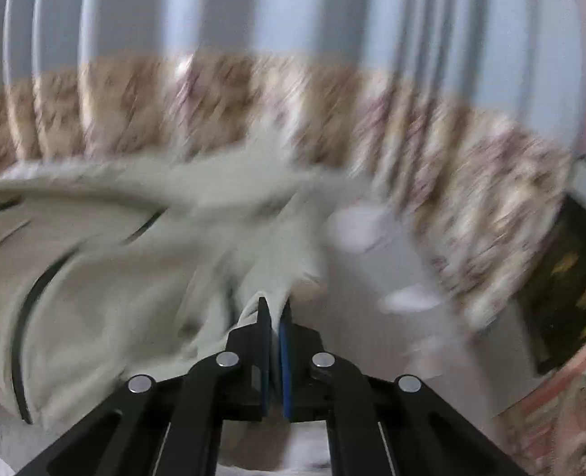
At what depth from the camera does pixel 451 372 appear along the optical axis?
24.8cm

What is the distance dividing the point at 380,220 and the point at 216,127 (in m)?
0.44

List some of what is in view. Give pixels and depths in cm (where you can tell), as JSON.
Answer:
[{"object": "curtain", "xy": [315, 119], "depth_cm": 59.7}, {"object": "jacket", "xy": [98, 273]}]

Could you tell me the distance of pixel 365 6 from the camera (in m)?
0.47

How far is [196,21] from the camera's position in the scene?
441 mm

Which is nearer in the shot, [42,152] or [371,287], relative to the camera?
[371,287]

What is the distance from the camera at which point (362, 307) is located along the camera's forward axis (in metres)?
0.32

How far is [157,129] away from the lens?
2.135 feet

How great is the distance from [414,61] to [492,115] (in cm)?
26.4

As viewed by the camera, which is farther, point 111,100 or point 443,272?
point 443,272

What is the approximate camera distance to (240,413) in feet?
0.21

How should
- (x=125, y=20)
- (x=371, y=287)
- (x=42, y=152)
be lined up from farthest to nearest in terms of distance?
1. (x=42, y=152)
2. (x=125, y=20)
3. (x=371, y=287)

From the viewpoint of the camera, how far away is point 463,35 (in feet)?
1.46

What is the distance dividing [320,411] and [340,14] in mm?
682

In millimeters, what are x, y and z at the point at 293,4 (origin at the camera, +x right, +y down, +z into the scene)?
(13, -503, 446)

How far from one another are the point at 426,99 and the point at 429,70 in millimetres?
76

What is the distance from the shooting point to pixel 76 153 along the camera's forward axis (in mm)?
609

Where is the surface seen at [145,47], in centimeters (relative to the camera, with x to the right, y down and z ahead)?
(-34.2, -46.0, 48.1)
